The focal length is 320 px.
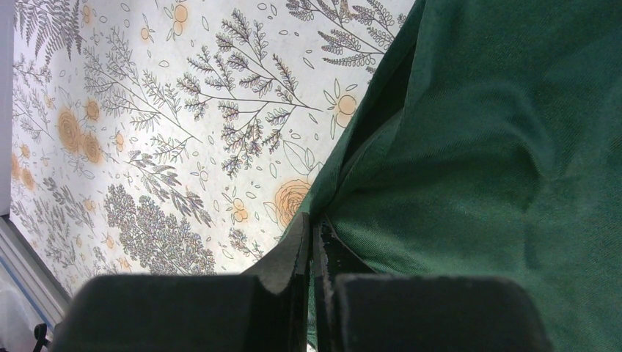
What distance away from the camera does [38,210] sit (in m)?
0.402

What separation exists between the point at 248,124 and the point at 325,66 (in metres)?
0.065

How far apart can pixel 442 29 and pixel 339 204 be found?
0.097 m

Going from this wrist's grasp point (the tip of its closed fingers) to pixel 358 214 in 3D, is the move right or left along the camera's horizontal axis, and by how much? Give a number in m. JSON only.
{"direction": "right", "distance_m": 0.025}

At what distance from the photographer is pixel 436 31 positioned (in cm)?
13.5

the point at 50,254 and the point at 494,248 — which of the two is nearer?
the point at 494,248

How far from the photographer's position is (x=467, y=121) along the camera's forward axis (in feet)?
0.458

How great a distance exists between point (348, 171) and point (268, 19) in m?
0.102

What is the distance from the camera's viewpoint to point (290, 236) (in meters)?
0.109

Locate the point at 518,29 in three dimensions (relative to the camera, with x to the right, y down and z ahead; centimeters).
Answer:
(8.2, -6.0, 12.5)

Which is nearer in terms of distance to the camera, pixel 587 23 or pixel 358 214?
pixel 587 23

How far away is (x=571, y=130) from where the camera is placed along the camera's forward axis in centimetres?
12.6

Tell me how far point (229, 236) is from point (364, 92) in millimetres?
145

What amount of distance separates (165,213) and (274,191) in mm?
122

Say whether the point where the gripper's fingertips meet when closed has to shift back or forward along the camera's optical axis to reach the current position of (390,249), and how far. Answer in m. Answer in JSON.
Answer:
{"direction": "forward", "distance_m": 0.022}

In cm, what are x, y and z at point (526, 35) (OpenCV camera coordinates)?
(8.5, -5.7, 12.5)

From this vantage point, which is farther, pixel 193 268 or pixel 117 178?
pixel 117 178

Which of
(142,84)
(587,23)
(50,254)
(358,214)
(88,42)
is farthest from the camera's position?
(50,254)

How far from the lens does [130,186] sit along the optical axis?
28.8 centimetres

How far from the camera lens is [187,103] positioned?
23.1cm

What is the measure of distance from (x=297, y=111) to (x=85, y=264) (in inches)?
13.60

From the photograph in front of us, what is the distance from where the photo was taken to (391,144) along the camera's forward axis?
0.510ft

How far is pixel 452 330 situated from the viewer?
30 mm

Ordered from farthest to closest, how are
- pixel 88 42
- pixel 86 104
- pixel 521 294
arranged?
pixel 86 104
pixel 88 42
pixel 521 294

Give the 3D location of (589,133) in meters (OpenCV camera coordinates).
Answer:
(0.108, -0.018, 0.123)

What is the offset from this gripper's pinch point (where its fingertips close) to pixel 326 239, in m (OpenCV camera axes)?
(0.005, 0.002, -0.044)

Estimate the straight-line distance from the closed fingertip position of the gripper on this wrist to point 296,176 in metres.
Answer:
0.053
